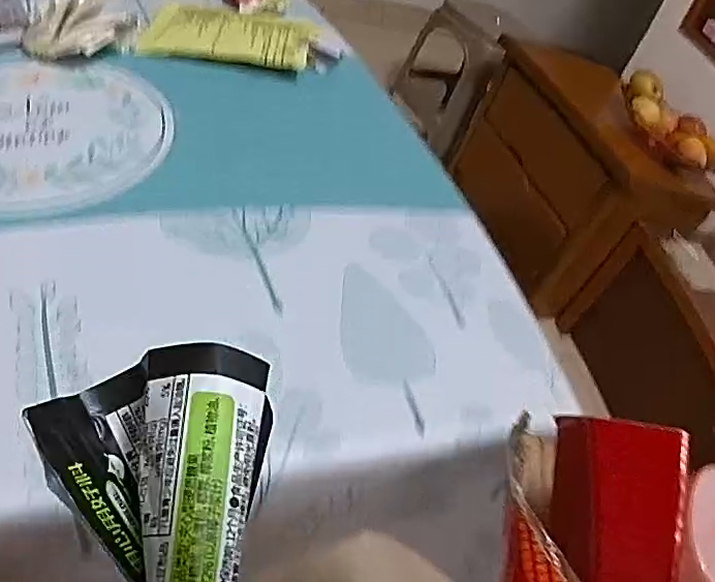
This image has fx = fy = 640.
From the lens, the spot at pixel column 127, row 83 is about 470 mm away.
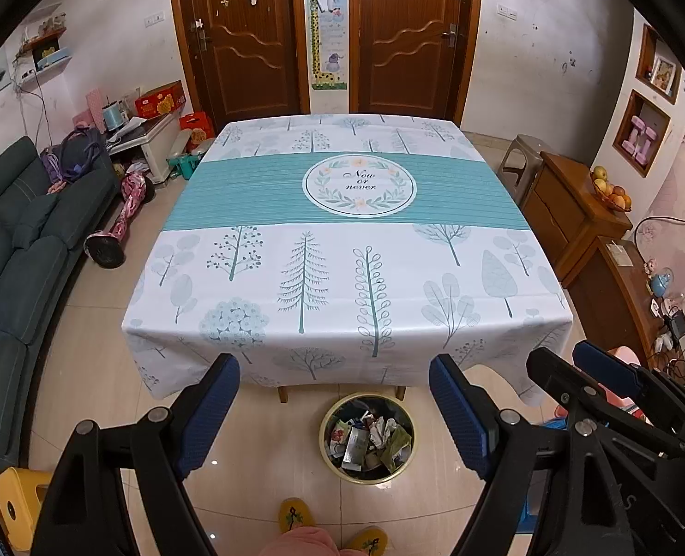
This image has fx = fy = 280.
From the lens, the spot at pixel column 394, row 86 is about 1870 mm away.
